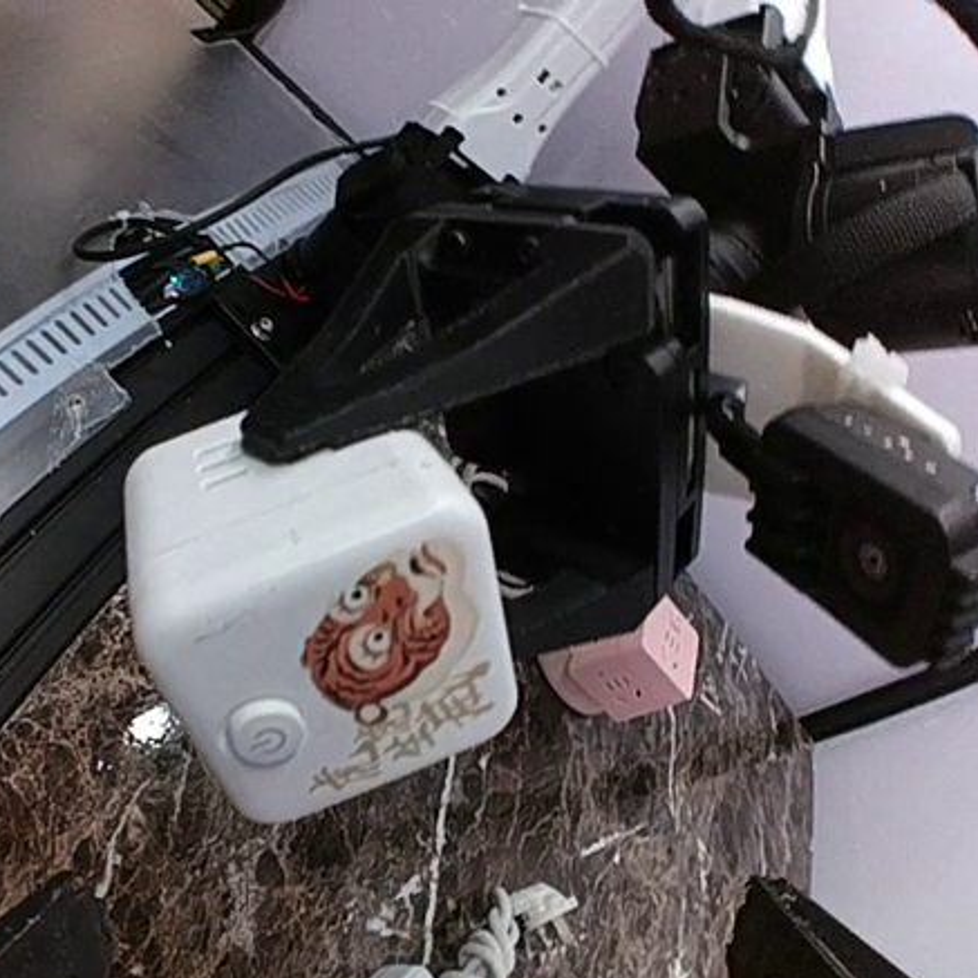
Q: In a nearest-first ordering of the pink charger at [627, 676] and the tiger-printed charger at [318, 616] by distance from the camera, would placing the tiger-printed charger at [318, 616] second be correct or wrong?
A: Wrong
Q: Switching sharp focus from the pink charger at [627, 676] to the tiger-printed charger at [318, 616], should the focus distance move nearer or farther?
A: Nearer
